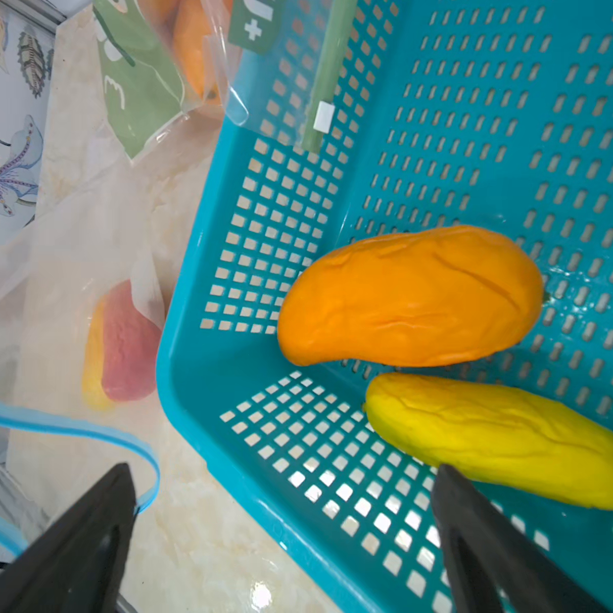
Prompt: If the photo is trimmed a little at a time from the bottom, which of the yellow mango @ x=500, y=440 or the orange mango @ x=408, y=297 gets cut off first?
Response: The yellow mango

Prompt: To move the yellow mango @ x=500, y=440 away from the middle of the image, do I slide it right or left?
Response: Right

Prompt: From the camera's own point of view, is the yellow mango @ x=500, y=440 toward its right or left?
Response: Right

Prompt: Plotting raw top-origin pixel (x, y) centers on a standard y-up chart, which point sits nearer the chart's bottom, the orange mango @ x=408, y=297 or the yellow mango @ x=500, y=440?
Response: The orange mango

